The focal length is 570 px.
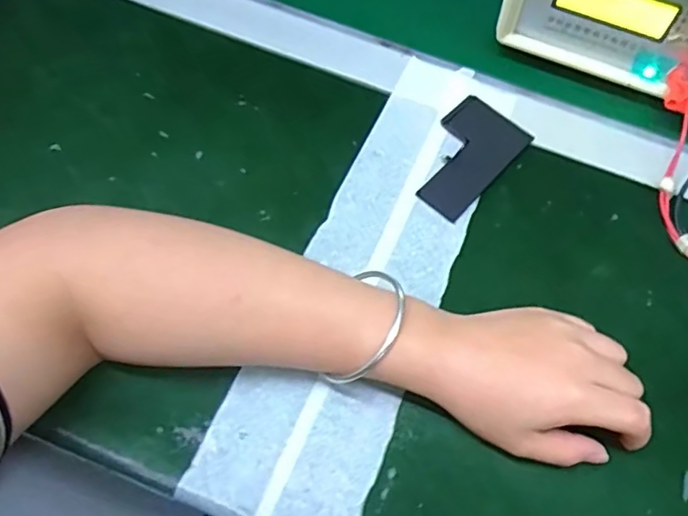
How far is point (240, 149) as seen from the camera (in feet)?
1.328

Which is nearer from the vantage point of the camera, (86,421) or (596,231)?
(86,421)

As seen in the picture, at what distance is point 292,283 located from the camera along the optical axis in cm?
30.4

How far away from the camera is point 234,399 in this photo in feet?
1.073

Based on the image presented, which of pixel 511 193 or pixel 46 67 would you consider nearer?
pixel 511 193

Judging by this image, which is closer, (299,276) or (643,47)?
(299,276)

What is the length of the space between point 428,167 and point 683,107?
191mm

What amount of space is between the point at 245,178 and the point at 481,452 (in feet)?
0.752

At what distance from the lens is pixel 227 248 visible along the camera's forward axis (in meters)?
0.311

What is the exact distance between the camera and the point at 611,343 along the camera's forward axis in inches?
12.54

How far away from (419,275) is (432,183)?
0.232 feet

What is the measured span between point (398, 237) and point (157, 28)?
25.9cm

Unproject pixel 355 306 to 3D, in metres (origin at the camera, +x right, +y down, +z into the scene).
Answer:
(0.007, 0.025, 0.303)

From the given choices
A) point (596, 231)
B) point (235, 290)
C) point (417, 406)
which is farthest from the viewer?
point (596, 231)

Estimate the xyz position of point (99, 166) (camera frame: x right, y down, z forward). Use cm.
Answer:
(-16.3, -6.2, 39.3)

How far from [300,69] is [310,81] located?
1.4cm

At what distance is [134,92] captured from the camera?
425mm

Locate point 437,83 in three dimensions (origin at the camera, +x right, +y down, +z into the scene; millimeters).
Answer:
(73, -137, 437)

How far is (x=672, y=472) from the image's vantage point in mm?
315

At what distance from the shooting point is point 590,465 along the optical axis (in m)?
0.314

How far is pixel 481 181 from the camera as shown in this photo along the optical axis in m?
0.394

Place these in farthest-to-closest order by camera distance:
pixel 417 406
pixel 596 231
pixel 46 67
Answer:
pixel 46 67, pixel 596 231, pixel 417 406

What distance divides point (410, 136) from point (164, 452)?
26.1 centimetres
